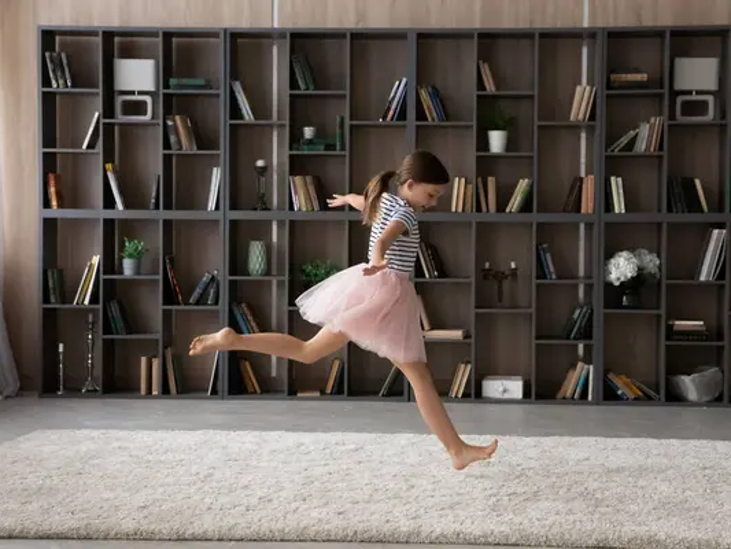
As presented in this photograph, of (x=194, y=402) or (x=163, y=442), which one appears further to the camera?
(x=194, y=402)

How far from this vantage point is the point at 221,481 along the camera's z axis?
4368 mm

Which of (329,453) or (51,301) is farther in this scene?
(51,301)

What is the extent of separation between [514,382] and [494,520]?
3.35 metres

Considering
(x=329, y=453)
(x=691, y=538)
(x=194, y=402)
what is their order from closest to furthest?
(x=691, y=538) → (x=329, y=453) → (x=194, y=402)

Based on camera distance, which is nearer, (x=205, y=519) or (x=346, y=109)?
(x=205, y=519)

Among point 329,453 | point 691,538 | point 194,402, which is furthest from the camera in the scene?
point 194,402

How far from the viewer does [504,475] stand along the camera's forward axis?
14.7 ft

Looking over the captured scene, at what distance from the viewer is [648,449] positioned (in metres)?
5.13

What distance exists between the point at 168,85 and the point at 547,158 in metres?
2.54

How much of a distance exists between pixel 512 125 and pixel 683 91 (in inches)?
44.5

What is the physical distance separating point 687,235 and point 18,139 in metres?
4.50

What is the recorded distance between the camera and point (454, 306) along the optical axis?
7351mm

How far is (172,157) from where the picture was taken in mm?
7382

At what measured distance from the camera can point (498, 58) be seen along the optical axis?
287 inches

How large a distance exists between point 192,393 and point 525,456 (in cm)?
302

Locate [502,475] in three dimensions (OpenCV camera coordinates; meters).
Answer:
(0.56, 0.82, 4.49)

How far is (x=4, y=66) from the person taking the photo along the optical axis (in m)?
7.39

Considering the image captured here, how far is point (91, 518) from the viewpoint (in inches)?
149

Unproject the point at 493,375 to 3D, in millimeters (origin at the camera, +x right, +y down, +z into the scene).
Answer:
(848, 670, 7325)

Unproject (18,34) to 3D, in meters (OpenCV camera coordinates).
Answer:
(-2.32, -1.60, 7.39)

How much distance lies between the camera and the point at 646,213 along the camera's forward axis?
22.7ft

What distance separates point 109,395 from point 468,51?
3.25 m
